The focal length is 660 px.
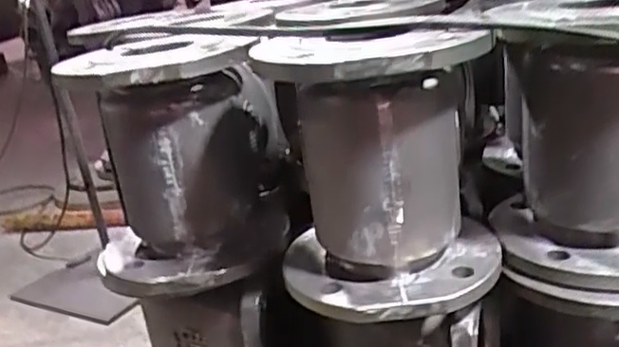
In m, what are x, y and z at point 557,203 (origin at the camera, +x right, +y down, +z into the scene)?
(0.195, 0.024, 0.518)

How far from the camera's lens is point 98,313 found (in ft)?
4.151

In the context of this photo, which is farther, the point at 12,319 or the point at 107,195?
the point at 107,195

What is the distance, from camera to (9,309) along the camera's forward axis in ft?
4.657

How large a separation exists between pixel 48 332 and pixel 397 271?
1.027 metres

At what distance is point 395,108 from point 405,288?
0.462ft

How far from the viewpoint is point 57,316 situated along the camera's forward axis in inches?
52.24

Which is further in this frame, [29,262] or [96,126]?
[29,262]

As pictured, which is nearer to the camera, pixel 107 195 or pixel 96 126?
pixel 96 126

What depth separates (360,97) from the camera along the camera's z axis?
0.446 metres

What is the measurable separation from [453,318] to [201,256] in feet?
0.734

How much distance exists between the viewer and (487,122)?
0.815 metres

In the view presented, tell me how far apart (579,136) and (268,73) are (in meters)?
0.239

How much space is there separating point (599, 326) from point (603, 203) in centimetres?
9.7

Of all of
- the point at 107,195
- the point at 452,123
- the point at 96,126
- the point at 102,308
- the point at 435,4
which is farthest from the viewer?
the point at 107,195

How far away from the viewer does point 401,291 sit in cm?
49.6

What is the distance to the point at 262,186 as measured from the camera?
74.0 centimetres

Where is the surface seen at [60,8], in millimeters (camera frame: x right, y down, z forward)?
(-785, -522, 2076)

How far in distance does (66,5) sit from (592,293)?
2.096 meters

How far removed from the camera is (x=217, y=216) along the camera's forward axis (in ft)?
1.944

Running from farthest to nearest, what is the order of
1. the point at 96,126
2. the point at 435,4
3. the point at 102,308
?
1. the point at 96,126
2. the point at 102,308
3. the point at 435,4

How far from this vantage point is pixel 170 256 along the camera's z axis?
0.591 meters

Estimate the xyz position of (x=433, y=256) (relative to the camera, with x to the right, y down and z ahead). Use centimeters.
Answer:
(9.5, 6.4, 50.8)
